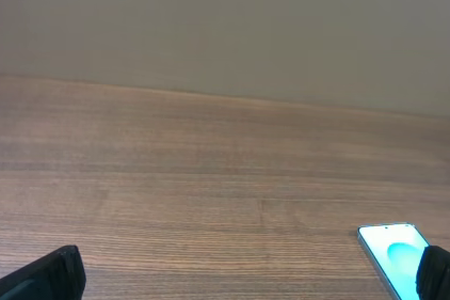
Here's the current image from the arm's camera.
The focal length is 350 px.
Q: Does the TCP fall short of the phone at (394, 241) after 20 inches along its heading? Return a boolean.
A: False
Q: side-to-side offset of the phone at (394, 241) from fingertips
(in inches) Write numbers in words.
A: Six inches right
